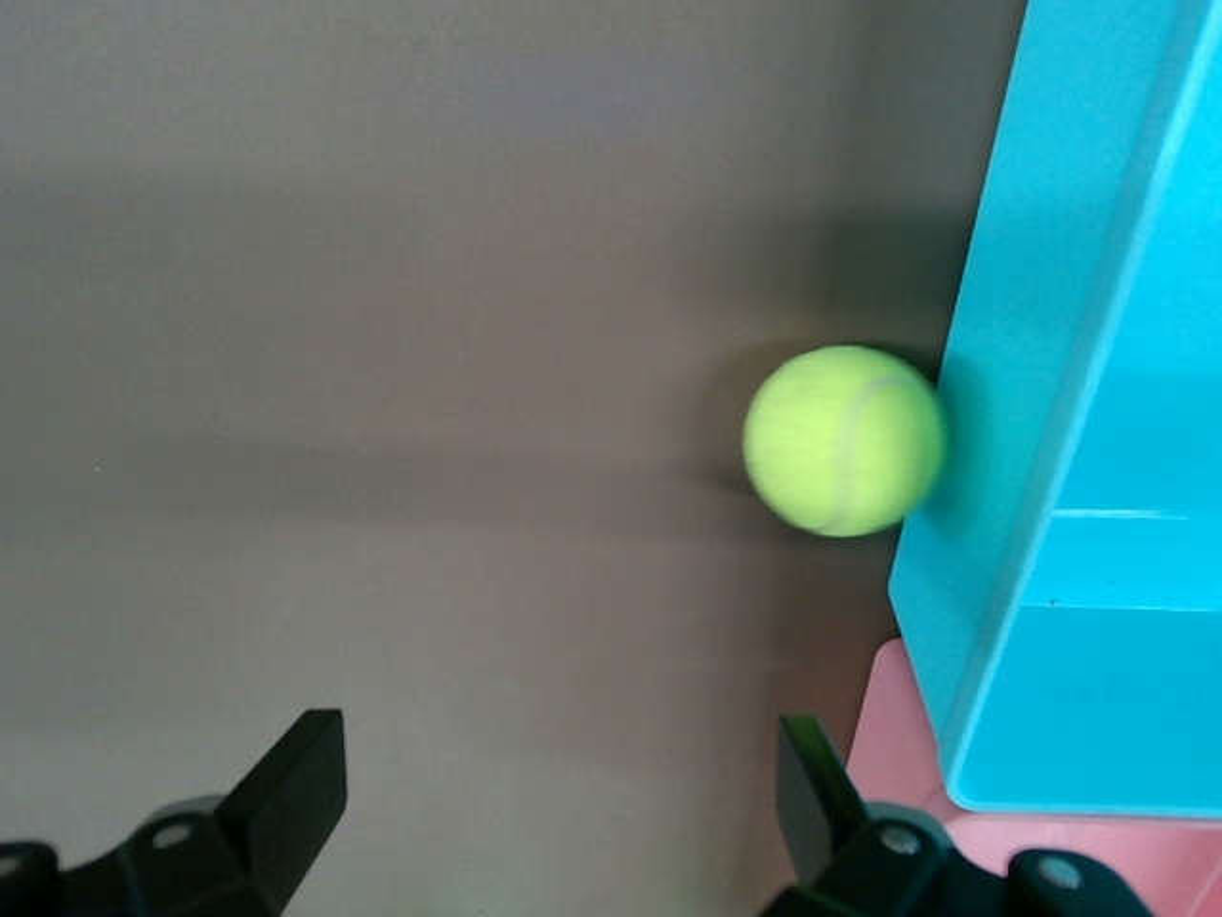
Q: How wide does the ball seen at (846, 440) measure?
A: 68 millimetres.
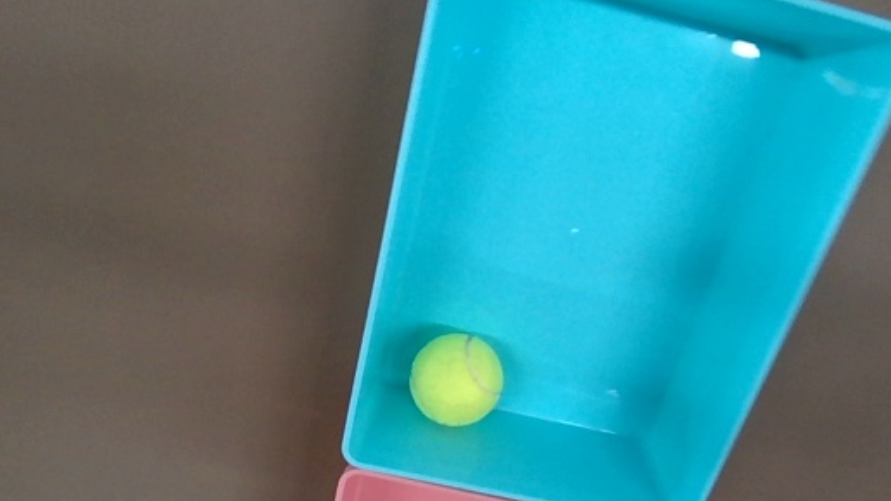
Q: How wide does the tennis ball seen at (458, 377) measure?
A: 64 millimetres.
